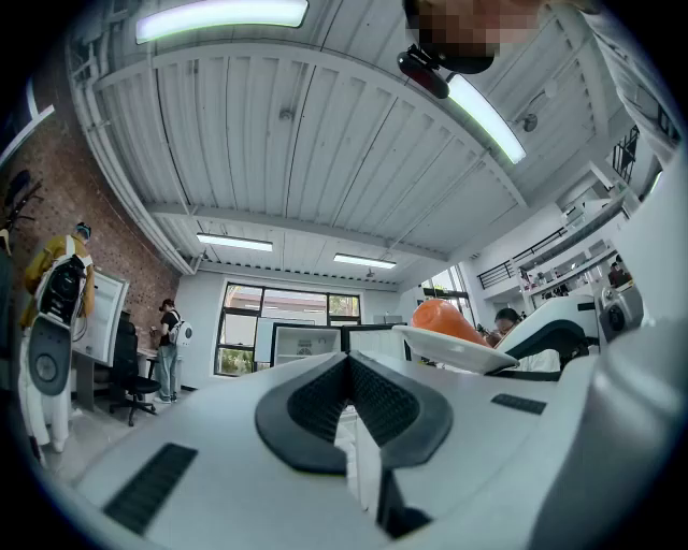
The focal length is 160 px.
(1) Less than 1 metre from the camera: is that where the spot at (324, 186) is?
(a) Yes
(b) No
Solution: b
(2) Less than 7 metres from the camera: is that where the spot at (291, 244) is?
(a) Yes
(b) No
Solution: a
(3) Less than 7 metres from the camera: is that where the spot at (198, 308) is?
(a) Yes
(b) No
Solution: a
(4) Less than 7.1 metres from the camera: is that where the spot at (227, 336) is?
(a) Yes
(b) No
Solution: a
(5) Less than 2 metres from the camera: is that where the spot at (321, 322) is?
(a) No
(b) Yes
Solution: a
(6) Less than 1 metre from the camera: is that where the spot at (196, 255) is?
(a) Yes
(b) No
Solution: b
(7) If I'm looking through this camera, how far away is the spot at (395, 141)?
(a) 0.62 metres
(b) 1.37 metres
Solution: b
